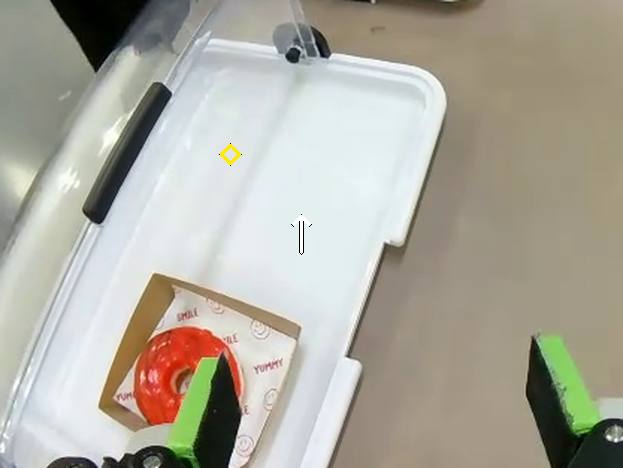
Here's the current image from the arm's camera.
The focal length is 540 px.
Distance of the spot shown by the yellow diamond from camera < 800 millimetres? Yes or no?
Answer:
Yes.
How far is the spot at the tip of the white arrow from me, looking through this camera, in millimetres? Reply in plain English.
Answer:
It's roughly 478 millimetres from the lens.
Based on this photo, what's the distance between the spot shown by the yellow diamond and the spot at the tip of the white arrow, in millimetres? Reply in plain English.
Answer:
I'd say 102 millimetres.
